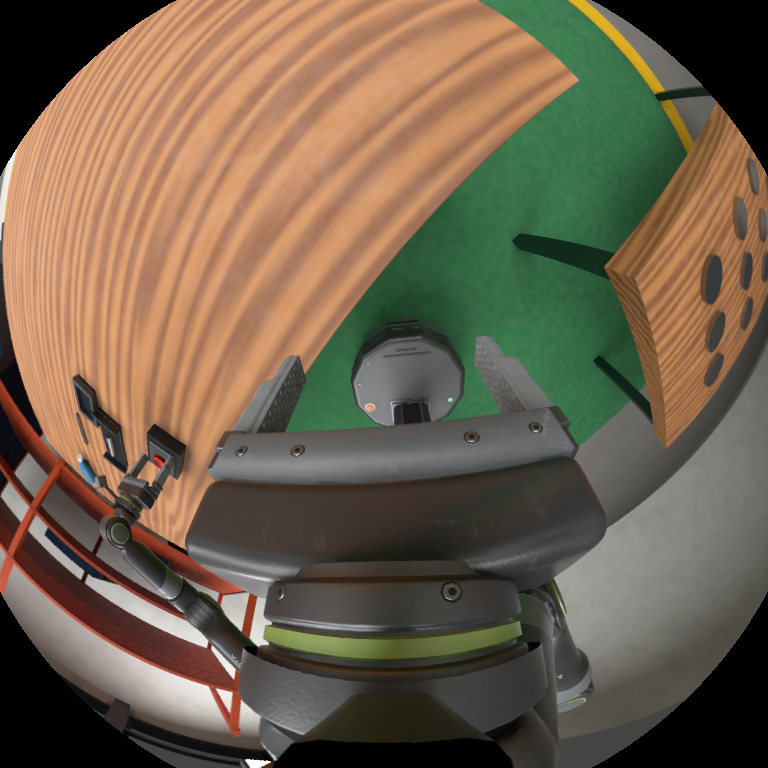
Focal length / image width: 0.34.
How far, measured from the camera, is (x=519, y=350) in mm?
1328

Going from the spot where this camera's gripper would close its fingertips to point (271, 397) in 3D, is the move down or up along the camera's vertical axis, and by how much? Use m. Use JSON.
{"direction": "down", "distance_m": 0.023}

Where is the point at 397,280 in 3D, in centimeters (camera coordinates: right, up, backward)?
(6.2, 47.2, -113.8)

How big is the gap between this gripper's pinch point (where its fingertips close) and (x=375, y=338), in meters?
0.974

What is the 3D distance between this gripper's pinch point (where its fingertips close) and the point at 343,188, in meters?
0.220

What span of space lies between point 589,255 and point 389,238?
2.295 ft

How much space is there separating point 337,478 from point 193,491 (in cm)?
82.8

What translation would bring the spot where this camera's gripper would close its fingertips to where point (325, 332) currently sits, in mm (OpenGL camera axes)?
(-79, 52, -173)

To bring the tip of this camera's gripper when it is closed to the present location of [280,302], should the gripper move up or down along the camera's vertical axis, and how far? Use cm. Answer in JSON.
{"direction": "up", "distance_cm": 8.9}

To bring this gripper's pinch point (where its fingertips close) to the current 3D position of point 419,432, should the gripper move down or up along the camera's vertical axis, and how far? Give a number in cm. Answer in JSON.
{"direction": "down", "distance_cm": 3.0}

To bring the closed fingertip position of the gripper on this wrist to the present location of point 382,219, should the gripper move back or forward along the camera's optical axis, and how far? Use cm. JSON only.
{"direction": "forward", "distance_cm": 9.4}

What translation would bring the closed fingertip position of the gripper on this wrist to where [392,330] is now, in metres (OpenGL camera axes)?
(0.033, 0.207, -0.920)

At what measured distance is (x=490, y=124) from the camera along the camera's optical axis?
180 millimetres

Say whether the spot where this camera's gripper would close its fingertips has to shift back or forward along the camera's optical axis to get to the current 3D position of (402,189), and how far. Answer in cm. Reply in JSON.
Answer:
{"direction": "forward", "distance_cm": 7.4}

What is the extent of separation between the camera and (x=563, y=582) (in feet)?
11.493

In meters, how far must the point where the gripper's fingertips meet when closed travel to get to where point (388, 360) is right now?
0.917

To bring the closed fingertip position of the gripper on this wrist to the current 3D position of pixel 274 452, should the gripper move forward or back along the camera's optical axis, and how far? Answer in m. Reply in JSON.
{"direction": "back", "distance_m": 0.090}

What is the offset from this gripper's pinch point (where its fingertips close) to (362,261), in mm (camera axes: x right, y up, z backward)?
(-28, 128, -122)

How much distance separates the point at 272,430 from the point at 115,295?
493 millimetres

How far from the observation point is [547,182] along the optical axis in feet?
2.671
